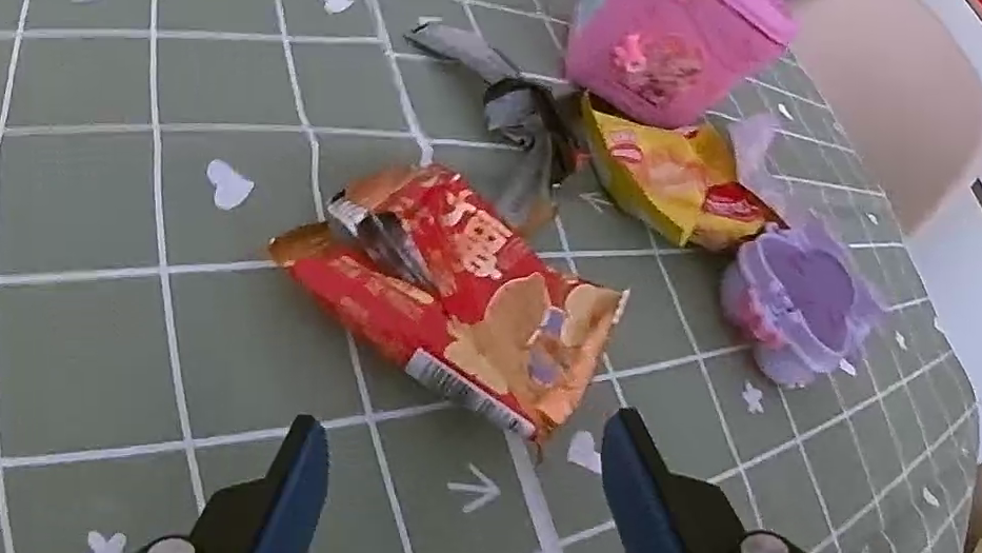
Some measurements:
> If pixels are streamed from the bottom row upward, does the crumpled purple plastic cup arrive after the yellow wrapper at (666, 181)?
no
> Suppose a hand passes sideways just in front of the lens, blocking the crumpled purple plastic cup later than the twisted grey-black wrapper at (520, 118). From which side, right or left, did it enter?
left
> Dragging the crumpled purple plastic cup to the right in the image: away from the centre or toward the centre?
away from the centre
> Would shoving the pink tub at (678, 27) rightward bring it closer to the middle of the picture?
no
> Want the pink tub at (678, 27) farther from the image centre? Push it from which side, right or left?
left
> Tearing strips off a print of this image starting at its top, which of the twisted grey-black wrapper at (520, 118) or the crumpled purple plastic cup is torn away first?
the twisted grey-black wrapper
